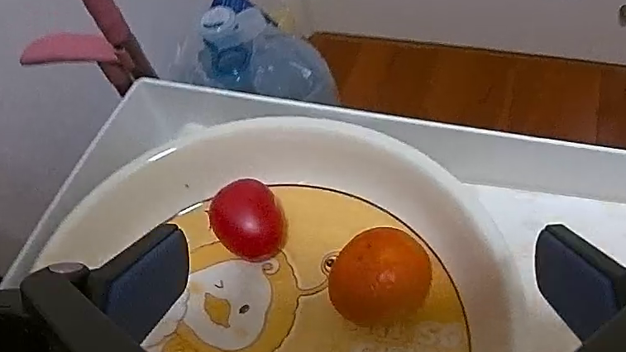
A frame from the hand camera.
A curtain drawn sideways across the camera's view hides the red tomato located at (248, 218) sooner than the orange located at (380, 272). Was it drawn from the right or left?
Left

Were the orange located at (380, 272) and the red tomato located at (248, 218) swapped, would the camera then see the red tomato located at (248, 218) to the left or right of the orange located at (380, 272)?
Right

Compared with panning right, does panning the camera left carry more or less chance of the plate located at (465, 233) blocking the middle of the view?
Less

